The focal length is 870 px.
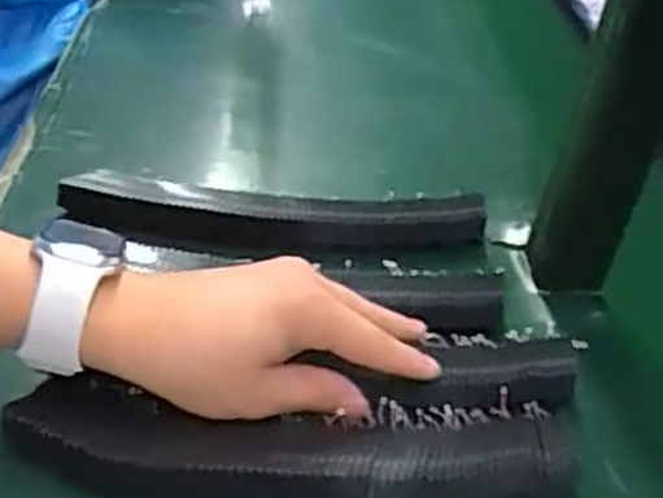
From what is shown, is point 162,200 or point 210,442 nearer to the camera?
point 210,442

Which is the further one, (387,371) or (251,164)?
(251,164)

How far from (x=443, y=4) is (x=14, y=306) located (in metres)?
0.667

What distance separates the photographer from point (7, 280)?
368 mm

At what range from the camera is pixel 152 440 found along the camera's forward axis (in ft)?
1.263

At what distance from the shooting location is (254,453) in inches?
15.55

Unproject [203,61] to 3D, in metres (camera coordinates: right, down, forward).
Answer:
(-0.114, -0.167, 0.760)

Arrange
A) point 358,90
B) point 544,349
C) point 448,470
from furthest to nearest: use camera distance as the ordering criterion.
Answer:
point 358,90
point 544,349
point 448,470

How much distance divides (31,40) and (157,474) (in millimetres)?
783

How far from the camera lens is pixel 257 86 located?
2.396 feet

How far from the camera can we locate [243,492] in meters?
0.385

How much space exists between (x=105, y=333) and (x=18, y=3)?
2.389 feet

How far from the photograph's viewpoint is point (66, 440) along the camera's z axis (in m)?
0.379

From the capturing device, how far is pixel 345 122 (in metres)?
0.689

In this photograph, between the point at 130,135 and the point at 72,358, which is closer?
the point at 72,358

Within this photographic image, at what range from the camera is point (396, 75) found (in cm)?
76.4

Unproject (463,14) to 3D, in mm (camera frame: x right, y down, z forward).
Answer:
(137, -244, 905)

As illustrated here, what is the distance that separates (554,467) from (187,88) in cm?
43.8

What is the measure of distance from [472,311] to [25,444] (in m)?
0.254

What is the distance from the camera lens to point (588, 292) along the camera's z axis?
55.5cm

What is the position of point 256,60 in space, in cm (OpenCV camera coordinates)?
(-6.7, -16.8, 76.2)

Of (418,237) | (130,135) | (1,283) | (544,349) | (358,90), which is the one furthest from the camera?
(358,90)

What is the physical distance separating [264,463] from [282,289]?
0.078 meters
